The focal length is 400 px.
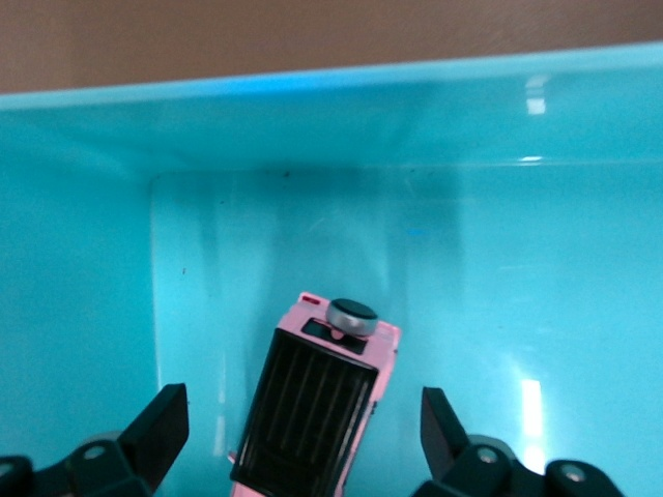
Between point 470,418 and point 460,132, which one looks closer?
point 460,132

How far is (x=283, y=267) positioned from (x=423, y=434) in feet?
0.33

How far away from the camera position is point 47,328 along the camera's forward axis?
16.3 cm

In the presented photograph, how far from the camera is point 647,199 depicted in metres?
0.17

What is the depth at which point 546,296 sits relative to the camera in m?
0.18

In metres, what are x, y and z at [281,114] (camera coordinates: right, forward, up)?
(-0.017, 0.130, 0.044)

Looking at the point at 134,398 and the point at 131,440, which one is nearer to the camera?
the point at 131,440

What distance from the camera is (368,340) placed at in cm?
17.0

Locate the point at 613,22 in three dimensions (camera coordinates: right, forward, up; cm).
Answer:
(11.7, 16.7, 9.5)

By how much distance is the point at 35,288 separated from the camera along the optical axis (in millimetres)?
159

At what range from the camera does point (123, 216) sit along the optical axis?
20.1 cm

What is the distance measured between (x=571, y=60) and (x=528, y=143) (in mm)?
62

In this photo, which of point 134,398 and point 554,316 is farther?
point 134,398

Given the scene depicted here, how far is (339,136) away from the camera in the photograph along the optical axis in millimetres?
153

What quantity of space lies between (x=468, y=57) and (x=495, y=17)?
0.068ft

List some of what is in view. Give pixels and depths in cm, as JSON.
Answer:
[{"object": "pink jeep toy", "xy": [316, 409], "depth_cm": 16.0}]

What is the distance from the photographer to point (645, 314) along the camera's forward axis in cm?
17.3

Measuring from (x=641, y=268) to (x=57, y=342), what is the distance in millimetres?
253
